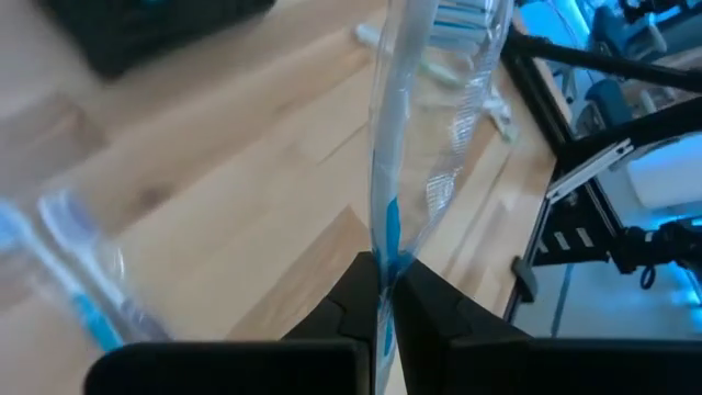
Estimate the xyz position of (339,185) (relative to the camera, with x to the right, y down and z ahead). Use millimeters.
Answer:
(-12, -13, 308)

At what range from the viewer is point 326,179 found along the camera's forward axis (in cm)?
30.0

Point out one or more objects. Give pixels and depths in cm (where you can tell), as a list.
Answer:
- clear-wrapped blue toothbrush (386, 165)
- blue handle (385, 261): 9.4 cm

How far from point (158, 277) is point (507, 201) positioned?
0.430 m

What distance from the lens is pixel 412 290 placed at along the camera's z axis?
3.08 inches

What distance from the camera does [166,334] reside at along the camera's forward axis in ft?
0.663

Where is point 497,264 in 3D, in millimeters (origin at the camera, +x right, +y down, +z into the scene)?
(176, 78, 432)

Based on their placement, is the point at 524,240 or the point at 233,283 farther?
the point at 524,240

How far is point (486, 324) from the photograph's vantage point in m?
0.063

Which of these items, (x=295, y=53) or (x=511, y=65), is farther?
(x=511, y=65)

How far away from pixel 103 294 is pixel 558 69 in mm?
3689

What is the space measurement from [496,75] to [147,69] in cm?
50.3

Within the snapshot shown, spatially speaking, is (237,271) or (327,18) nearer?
(237,271)

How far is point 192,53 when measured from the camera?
0.833 ft

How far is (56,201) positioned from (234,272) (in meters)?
0.103

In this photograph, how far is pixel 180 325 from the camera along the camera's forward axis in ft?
0.681

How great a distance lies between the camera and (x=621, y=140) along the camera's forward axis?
561mm

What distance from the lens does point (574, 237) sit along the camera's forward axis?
695 millimetres
